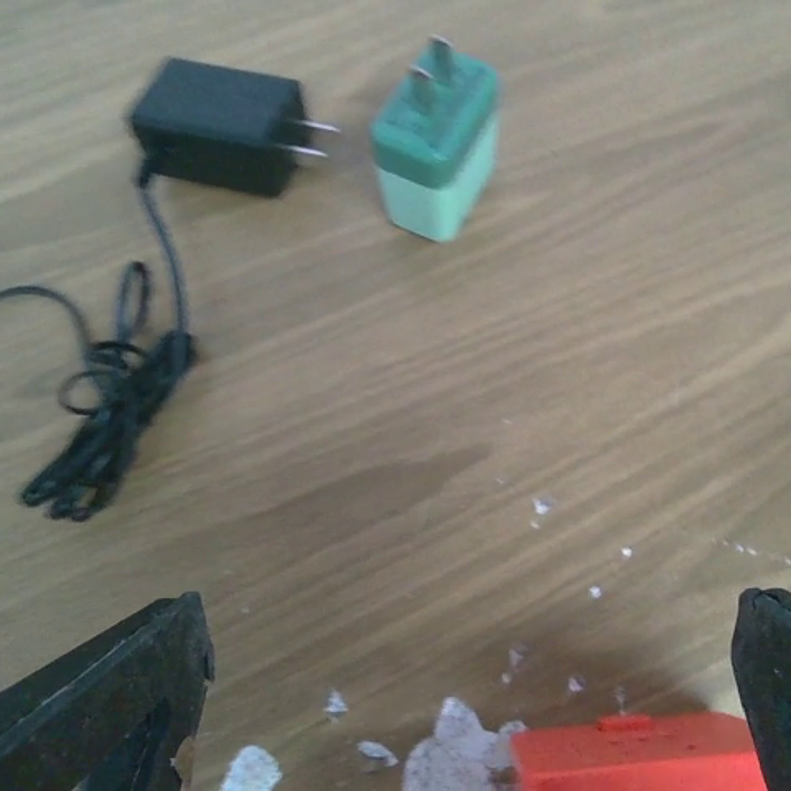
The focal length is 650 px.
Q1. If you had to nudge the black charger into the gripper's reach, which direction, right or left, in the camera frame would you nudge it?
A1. right

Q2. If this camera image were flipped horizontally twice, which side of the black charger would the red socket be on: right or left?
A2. right

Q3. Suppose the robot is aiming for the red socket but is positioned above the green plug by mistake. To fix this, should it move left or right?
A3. right

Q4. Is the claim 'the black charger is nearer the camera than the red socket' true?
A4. no

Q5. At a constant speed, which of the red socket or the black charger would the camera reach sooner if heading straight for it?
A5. the red socket

